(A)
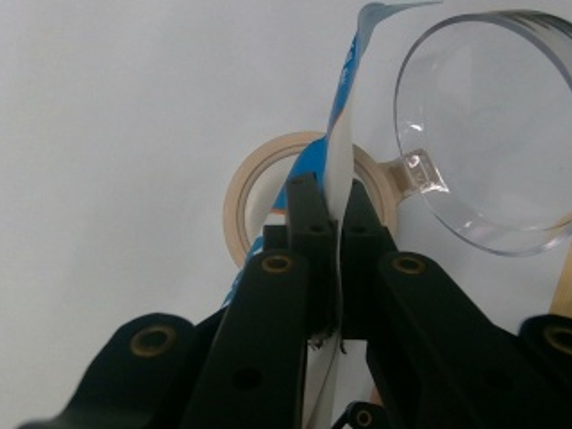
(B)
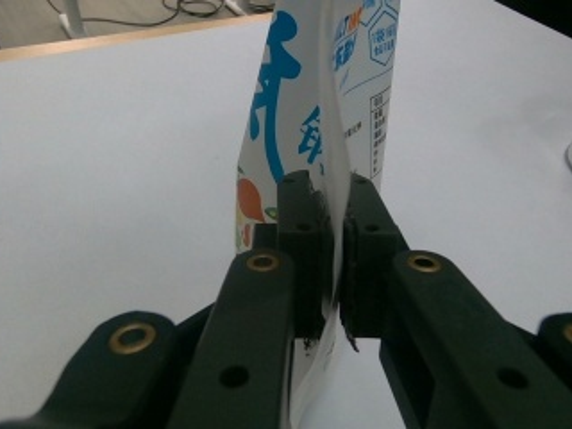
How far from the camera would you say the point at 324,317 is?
about 8.9 centimeters
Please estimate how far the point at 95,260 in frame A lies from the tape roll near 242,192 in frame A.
about 14.6 centimeters
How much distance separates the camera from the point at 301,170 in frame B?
about 11.3 centimeters
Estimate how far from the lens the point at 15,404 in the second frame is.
about 14.2 centimeters
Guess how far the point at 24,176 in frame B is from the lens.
about 21.3 centimeters
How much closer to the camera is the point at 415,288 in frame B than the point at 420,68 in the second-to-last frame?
6.8 centimeters
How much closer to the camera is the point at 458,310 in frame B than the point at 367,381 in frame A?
20.1 centimeters
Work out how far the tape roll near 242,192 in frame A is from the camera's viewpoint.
about 17.7 centimeters
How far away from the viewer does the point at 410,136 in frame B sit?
about 29.4 centimeters
